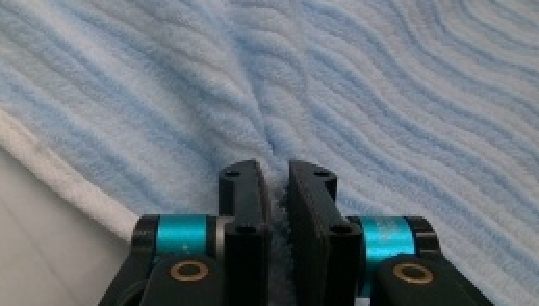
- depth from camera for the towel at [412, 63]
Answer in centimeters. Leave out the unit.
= 17.8
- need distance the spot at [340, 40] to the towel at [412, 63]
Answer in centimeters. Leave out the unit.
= 3.0
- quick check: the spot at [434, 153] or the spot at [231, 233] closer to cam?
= spot at [231, 233]
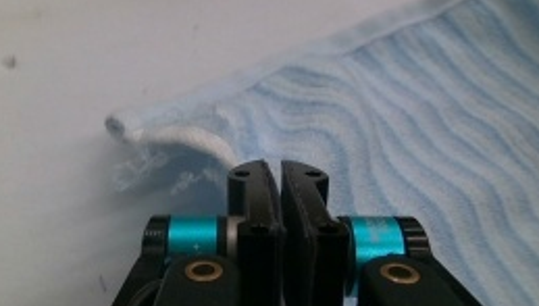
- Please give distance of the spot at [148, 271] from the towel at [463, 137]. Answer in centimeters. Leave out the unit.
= 17.5
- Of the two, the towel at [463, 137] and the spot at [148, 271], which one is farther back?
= towel at [463, 137]
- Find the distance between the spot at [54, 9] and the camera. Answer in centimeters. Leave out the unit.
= 19.8
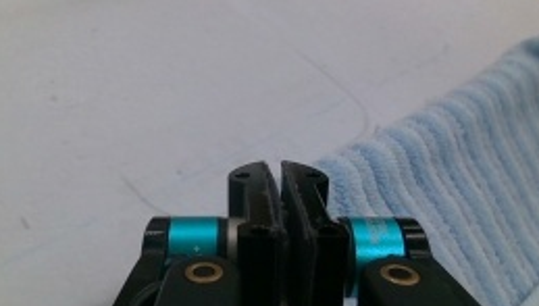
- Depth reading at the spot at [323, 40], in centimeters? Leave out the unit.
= 31.0
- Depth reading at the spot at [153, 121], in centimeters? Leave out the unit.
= 21.0
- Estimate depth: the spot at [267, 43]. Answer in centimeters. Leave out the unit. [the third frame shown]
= 28.7
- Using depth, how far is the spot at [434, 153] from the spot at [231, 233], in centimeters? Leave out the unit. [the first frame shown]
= 9.1
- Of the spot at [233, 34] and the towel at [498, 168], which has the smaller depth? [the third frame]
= towel at [498, 168]
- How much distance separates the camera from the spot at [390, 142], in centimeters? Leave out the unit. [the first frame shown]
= 14.4
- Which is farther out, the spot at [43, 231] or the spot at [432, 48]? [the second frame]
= spot at [432, 48]
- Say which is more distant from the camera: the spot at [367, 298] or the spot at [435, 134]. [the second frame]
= spot at [435, 134]
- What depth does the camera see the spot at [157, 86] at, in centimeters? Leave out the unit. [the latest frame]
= 23.0
